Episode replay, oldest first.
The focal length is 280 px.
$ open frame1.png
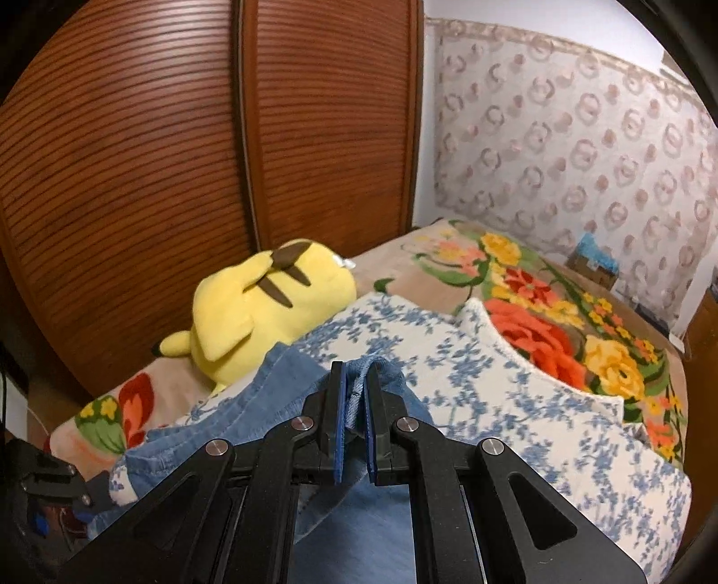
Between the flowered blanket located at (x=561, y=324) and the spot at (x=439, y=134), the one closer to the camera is the flowered blanket located at (x=561, y=324).
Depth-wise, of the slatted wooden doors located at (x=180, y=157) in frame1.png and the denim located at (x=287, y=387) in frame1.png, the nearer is the denim.
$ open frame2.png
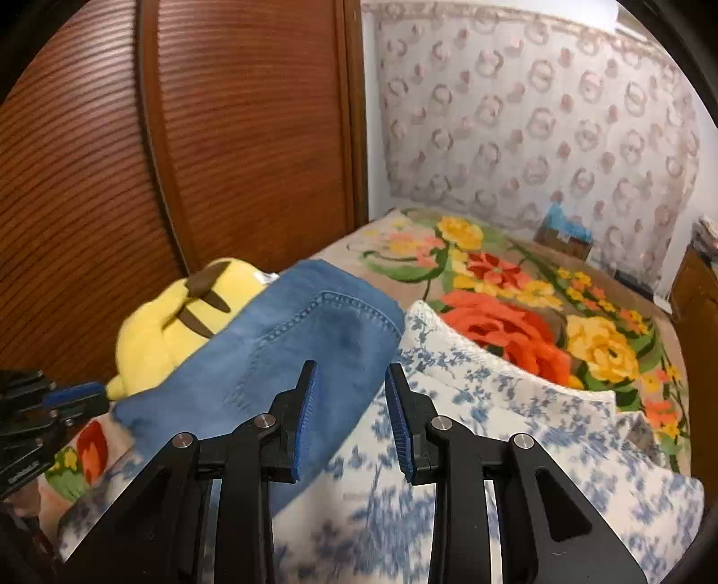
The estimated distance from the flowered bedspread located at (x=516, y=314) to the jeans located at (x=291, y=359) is 70 centimeters.
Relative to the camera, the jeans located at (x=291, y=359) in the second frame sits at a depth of 23 centimeters.
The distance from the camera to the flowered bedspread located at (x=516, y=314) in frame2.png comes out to 69 centimeters.
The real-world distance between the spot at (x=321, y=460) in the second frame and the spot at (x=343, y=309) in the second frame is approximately 13 centimeters.
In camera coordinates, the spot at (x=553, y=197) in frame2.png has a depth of 130 centimeters.
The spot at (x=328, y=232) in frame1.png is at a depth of 92 centimeters.
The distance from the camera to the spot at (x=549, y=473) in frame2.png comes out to 5 centimeters.
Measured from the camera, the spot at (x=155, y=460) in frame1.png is 16 centimeters away.
